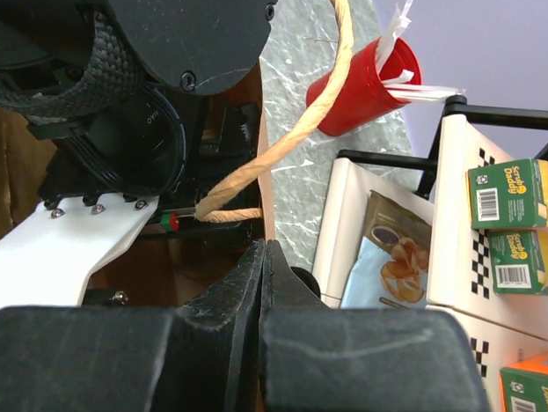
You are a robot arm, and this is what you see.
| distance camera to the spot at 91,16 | 7.1 centimeters |
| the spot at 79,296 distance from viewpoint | 11.8 centimeters |
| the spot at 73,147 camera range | 14.4 centimeters |
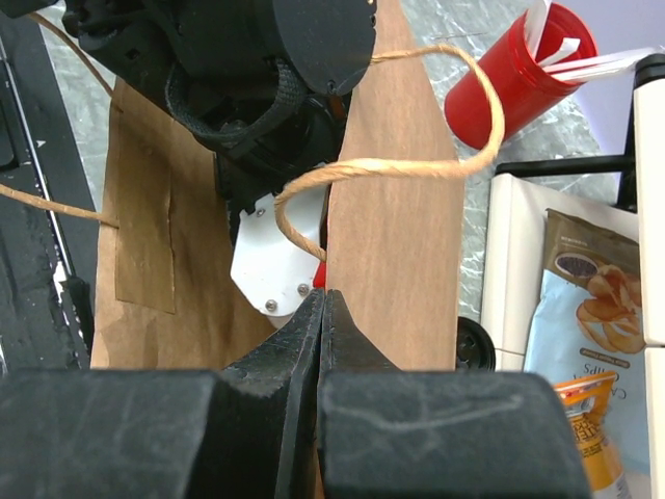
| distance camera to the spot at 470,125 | 53.7 centimeters |
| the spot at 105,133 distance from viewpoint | 42.8 centimeters |
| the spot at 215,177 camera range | 28.7 centimeters |
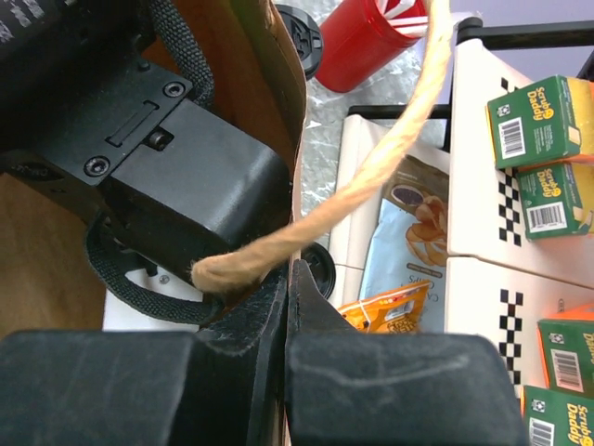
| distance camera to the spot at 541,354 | 36.3 centimeters |
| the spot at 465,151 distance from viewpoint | 35.7 centimeters |
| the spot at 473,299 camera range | 32.5 centimeters |
